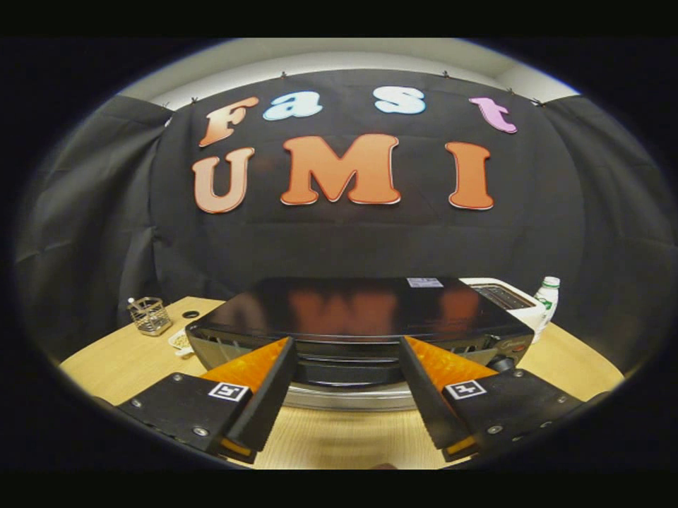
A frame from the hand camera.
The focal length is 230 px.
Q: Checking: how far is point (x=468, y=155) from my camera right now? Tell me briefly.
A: From where the picture was taken, point (x=468, y=155) is about 622 mm away.
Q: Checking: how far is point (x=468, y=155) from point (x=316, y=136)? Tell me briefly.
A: A straight line from point (x=468, y=155) to point (x=316, y=136) would be 516 mm long.
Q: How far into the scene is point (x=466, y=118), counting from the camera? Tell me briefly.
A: The range from the camera to point (x=466, y=118) is 590 mm.
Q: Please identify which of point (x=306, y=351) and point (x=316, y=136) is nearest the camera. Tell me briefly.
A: Point (x=306, y=351) and point (x=316, y=136) differ in depth, and the closer of them is point (x=306, y=351).
